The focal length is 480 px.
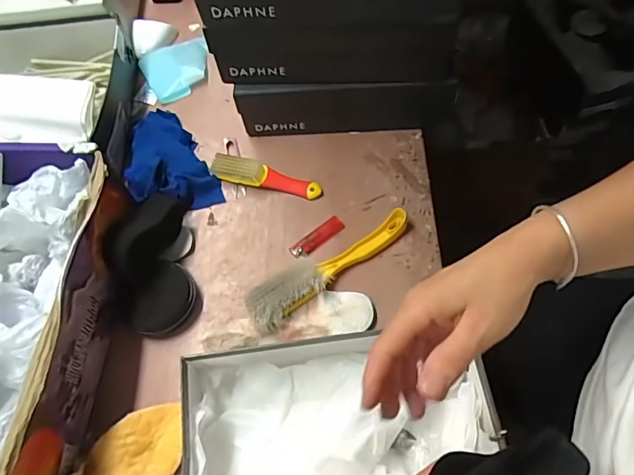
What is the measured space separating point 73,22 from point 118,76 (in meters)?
0.105

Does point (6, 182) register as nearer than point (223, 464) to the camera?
No

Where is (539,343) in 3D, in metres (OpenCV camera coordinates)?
(0.222, 0.106, 0.475)

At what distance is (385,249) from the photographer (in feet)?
2.026

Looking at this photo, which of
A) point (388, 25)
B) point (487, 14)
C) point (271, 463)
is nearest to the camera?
point (271, 463)

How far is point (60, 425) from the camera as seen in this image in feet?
1.577

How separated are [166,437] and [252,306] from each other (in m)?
0.169

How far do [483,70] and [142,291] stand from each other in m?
0.845

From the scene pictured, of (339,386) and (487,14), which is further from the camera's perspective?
(487,14)

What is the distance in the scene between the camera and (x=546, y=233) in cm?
31.6

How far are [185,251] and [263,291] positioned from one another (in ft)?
0.443

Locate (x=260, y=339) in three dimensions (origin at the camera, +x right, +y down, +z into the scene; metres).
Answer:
(-0.067, 0.121, 0.567)

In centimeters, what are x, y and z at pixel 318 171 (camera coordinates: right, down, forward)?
(0.2, -9.2, 67.4)

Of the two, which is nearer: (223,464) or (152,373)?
(223,464)

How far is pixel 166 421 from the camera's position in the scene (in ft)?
1.746

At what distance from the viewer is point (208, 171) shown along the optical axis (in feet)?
2.221

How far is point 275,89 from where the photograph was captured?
63.0 cm

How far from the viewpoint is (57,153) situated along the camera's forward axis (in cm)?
53.4

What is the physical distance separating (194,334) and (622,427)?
440mm

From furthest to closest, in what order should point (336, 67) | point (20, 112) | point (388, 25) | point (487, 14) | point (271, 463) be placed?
1. point (487, 14)
2. point (20, 112)
3. point (336, 67)
4. point (388, 25)
5. point (271, 463)

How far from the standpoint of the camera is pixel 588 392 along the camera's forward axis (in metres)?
0.389

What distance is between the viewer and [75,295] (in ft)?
1.612

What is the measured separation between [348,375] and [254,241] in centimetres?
22.2
